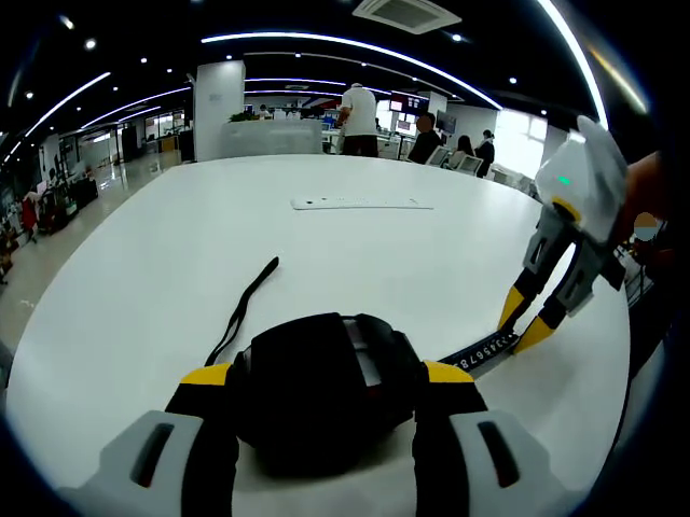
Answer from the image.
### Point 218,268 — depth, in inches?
8.8 in.

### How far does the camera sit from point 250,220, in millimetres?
321 mm.

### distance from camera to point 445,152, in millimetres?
2617 mm.

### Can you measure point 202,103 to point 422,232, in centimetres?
579.1 cm.

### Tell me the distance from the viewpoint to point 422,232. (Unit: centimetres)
34.2 cm.

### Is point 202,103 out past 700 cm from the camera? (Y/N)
N.

